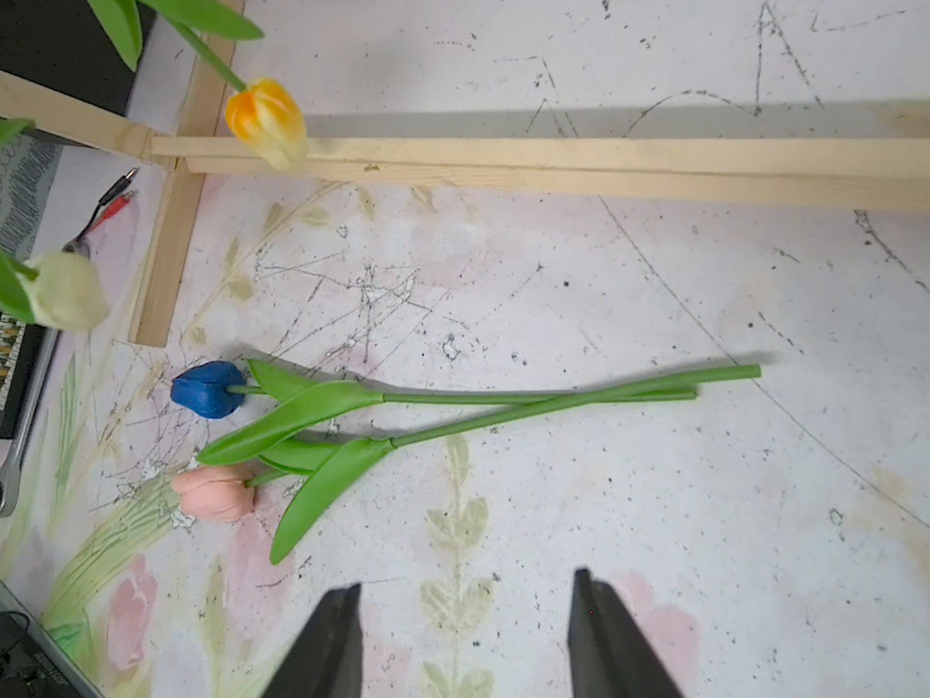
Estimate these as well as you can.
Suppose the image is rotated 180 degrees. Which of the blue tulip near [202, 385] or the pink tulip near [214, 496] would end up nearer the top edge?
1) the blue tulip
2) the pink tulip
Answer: 2
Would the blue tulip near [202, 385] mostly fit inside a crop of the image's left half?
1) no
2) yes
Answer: 2
